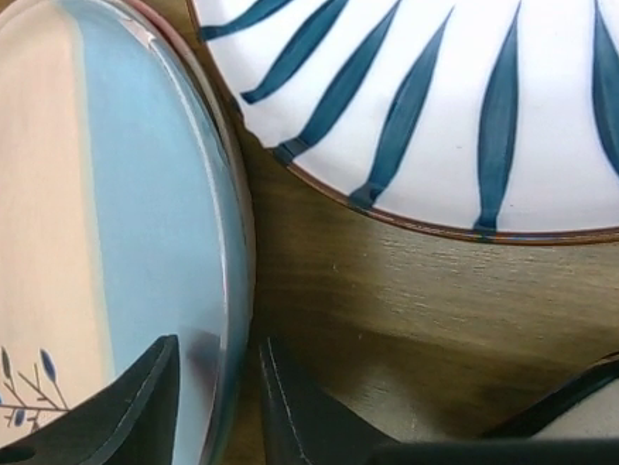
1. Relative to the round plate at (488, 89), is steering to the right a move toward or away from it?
toward
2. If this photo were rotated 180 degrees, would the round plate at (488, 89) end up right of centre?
no
